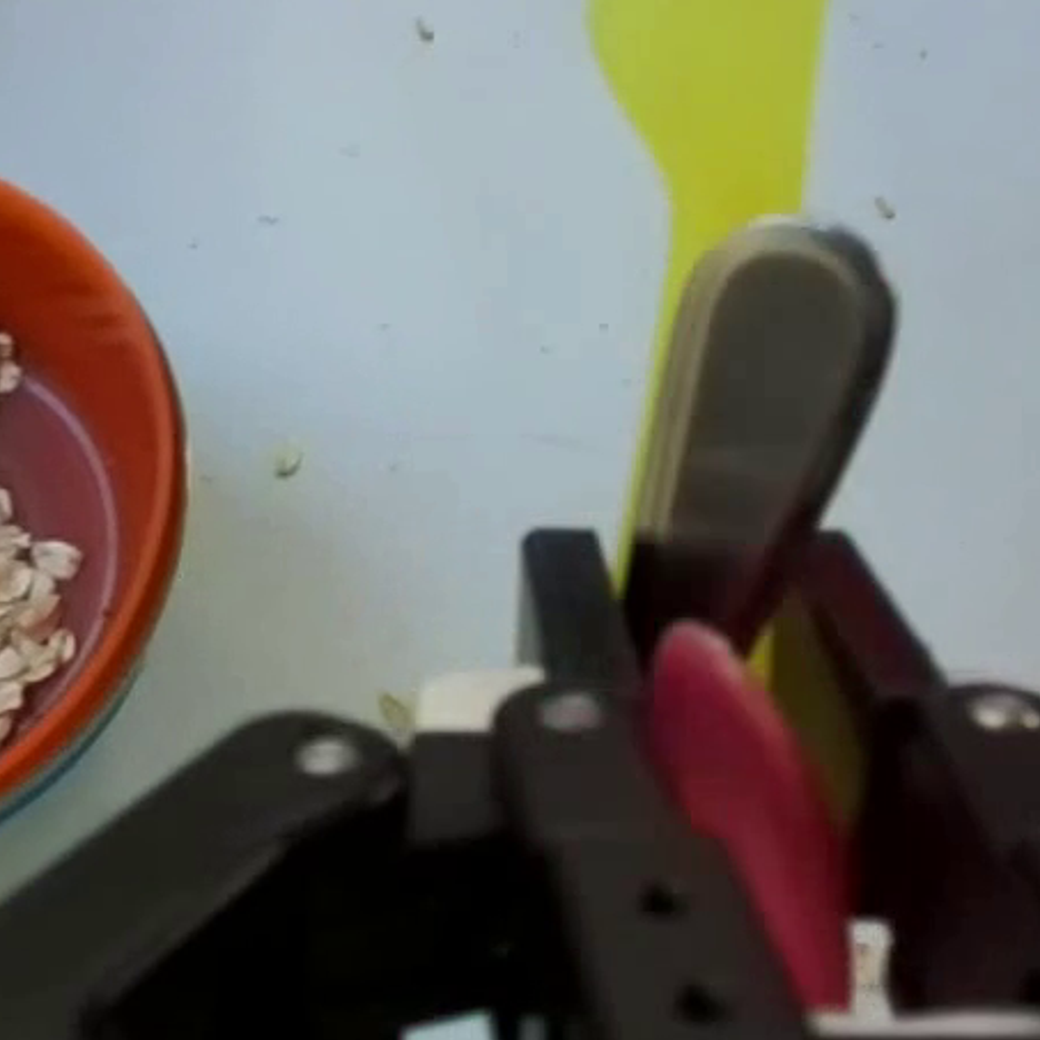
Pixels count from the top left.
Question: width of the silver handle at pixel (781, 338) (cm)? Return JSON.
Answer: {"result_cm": 1.8}

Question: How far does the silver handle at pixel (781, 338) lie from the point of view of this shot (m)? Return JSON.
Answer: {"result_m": 0.149}

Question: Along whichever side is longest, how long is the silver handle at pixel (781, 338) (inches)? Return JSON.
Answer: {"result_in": 1.5}

